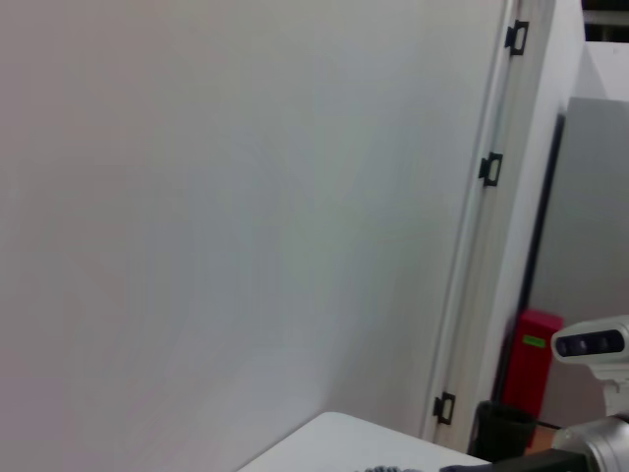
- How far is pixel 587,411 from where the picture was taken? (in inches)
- 105.1 inches
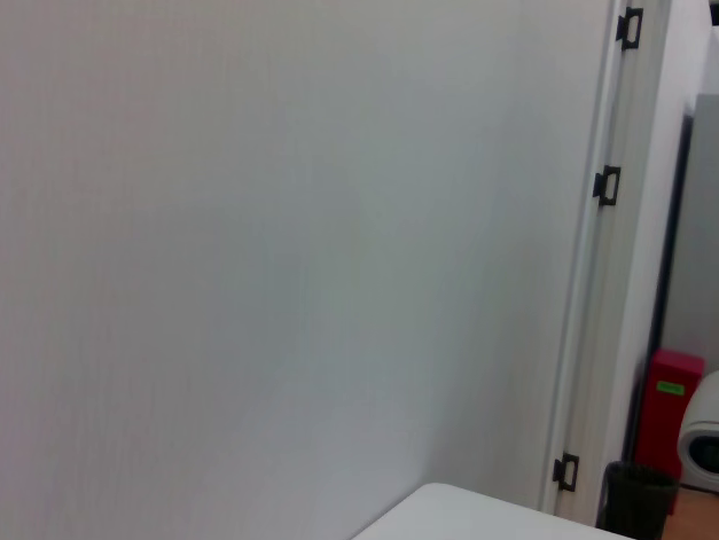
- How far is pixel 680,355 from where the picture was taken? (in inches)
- 104.7 inches
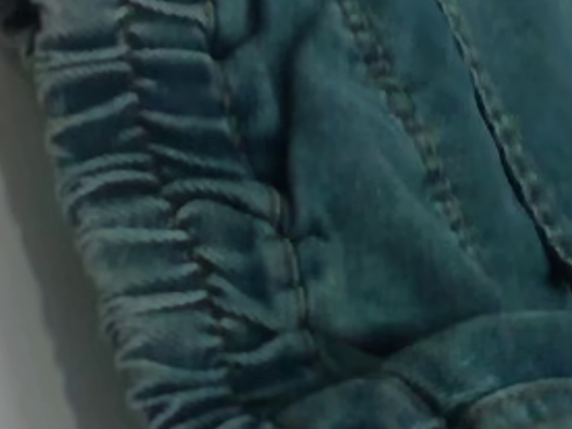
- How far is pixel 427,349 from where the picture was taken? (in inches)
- 9.6 inches
